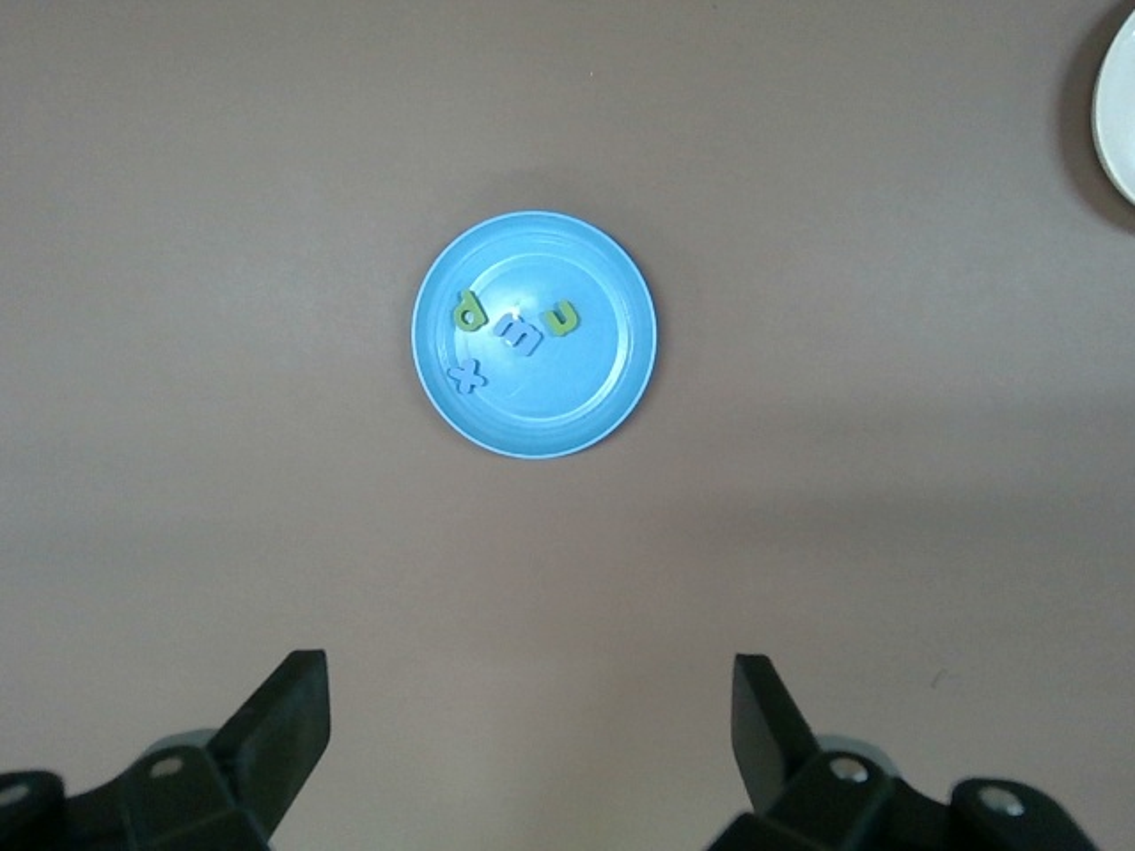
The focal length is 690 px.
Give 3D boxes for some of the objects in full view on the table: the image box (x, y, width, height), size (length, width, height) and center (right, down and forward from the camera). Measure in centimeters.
1. blue plate: [411, 211, 245, 248]; [19.6, 19.5, 1.8]; [-2.8, -7.4, 57.6] cm

